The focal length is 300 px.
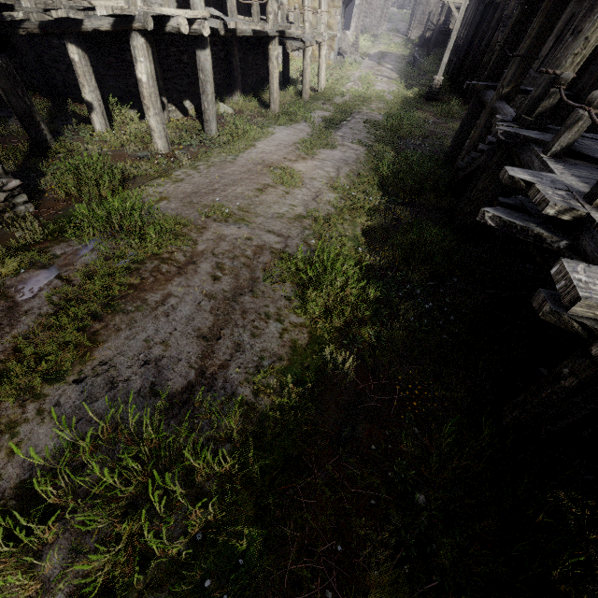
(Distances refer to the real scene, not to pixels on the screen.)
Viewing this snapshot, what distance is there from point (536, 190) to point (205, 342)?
4.07m

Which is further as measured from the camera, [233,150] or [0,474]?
[233,150]

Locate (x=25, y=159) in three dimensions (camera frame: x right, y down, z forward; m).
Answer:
(-6.18, -3.16, 6.76)

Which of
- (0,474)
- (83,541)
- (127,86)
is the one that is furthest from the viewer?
(127,86)

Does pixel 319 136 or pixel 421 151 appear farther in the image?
pixel 421 151

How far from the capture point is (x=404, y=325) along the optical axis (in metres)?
4.11

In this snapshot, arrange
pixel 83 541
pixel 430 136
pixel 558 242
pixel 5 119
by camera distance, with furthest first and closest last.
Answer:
1. pixel 430 136
2. pixel 5 119
3. pixel 558 242
4. pixel 83 541

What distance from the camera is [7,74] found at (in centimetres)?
615

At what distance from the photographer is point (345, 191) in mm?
7188

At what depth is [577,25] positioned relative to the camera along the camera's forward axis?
14.7ft

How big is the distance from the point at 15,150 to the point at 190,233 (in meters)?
5.24

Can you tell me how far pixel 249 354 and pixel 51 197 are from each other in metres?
5.43

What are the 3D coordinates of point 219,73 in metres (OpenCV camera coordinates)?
(-3.30, -9.31, 12.34)

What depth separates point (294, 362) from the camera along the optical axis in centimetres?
351

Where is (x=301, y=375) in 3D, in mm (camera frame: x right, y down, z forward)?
(27, 869, 3410)

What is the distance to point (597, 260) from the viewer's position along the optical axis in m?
2.68

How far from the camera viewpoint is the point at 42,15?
261 inches

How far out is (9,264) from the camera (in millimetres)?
4008

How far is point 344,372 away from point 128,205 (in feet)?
14.2

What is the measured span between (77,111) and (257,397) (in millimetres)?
12454

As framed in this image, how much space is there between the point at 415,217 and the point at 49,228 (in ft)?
23.6

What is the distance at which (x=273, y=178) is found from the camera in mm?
7215

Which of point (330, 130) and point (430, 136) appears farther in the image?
point (430, 136)
